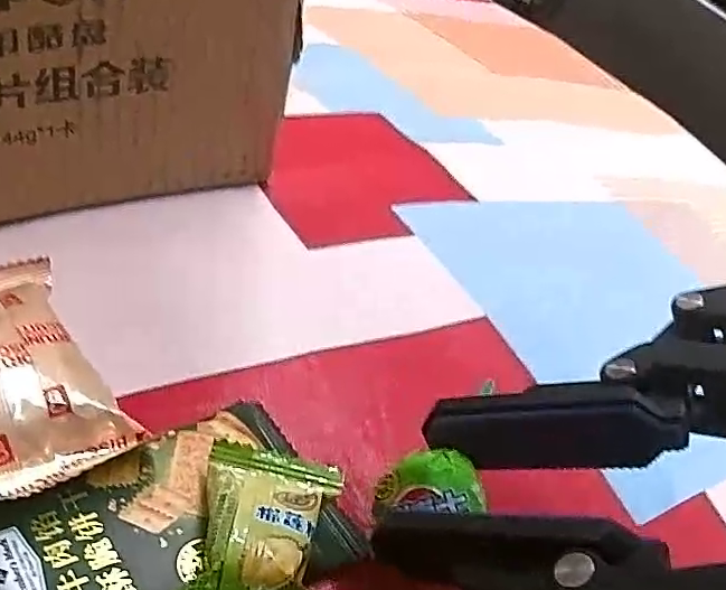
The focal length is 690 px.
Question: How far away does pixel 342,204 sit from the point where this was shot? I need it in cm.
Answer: Around 27.7 cm.

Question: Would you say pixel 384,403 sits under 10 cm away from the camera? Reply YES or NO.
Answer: NO.

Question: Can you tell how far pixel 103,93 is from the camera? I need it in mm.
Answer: Around 209 mm.

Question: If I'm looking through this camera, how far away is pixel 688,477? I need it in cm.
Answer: Around 21.5 cm.

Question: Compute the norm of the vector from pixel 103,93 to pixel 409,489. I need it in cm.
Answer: Around 15.7 cm.

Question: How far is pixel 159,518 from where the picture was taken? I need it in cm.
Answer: Around 14.1 cm.

